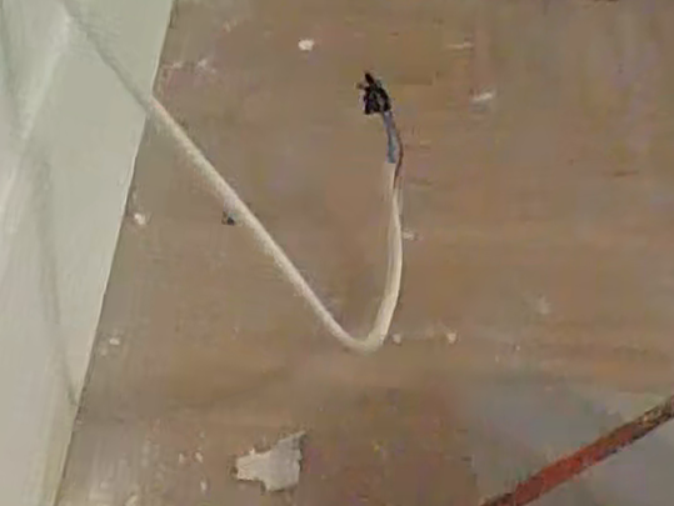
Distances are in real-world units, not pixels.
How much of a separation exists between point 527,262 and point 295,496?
1.046ft

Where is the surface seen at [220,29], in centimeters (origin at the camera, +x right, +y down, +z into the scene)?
(-11.4, -22.0, 92.9)

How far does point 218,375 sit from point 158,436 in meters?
0.058

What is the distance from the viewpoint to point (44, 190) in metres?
0.574

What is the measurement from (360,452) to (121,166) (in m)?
0.247

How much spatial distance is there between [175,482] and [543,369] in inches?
10.94

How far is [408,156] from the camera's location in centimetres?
80.5

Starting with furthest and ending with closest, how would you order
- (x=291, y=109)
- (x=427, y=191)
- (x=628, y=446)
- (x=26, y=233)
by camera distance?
(x=291, y=109) > (x=427, y=191) > (x=628, y=446) > (x=26, y=233)

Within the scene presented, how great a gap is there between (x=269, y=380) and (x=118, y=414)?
4.14 inches

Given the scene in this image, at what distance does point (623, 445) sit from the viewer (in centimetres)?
64.4

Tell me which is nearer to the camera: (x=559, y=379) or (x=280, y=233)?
(x=559, y=379)

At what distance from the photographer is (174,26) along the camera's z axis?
0.887m

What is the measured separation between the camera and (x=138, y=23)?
91.7 cm

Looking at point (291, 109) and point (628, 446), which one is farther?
point (291, 109)

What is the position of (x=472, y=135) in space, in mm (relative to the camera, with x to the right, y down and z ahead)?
(121, -105, 848)

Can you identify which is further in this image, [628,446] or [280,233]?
[280,233]

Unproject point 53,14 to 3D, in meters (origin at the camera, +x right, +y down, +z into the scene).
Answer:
(-0.153, -0.129, 0.509)

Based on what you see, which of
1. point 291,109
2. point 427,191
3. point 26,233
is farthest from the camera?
point 291,109

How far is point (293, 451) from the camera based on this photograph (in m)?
0.629

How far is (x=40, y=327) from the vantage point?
23.78 inches

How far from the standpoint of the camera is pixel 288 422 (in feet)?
2.095

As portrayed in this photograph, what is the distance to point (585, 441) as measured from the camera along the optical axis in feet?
2.153

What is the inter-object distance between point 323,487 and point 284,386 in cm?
7.5
